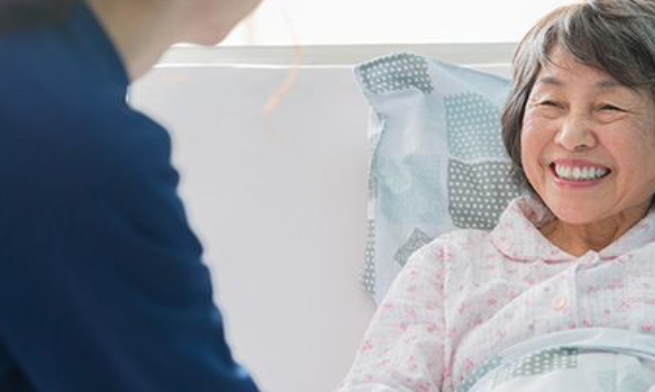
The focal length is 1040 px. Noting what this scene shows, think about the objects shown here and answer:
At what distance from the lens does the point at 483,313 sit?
48.5 inches

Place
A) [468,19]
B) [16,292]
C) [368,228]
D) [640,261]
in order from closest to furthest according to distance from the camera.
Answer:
[16,292] < [640,261] < [368,228] < [468,19]

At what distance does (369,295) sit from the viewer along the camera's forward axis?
1.44m

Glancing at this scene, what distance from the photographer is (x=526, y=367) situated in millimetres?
1108

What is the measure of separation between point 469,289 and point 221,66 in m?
0.60

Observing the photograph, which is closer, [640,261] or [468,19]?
[640,261]

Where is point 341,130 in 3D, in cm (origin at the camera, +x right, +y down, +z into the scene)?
(2, -10, 156)

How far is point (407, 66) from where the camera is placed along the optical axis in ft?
5.01

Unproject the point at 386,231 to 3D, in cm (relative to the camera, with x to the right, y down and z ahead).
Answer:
(8, 5, 143)

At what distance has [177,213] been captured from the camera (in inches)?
24.5

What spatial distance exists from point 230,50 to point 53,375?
1.27 m

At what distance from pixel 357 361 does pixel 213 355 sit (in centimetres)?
59

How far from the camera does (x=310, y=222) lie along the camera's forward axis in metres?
1.50

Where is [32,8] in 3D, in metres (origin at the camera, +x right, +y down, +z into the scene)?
(-0.18, -0.11, 0.63)

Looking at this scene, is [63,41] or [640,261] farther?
[640,261]

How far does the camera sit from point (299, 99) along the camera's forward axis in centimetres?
158

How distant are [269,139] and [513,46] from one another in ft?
1.67

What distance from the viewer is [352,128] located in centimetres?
156

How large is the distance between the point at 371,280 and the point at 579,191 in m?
0.33

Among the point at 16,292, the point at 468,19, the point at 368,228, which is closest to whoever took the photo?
the point at 16,292

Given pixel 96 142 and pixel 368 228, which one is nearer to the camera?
pixel 96 142

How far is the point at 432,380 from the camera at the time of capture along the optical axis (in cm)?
119

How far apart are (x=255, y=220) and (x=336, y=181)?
0.43 ft
